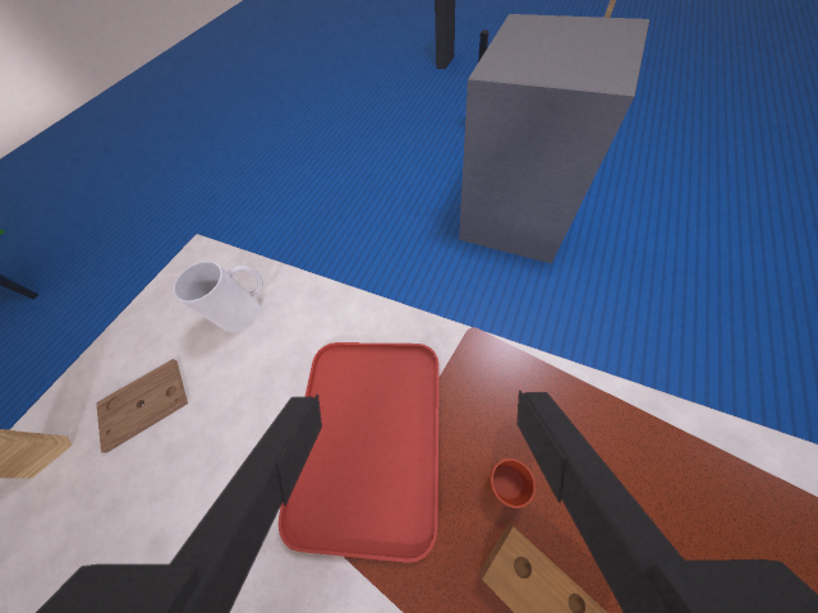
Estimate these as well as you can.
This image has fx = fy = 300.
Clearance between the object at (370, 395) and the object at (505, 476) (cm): 6 cm
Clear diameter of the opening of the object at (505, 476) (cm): 5 cm
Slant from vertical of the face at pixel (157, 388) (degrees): 90°
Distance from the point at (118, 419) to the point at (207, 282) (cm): 25 cm
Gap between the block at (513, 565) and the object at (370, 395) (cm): 6 cm
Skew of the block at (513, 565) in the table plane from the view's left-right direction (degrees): 41°
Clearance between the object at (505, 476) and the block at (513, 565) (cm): 2 cm
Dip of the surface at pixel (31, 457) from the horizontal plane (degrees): 90°
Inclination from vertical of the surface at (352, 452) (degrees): 90°
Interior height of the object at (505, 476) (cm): 4 cm
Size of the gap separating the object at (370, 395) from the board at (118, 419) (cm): 20 cm
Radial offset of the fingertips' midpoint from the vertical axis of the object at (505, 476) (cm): 9 cm
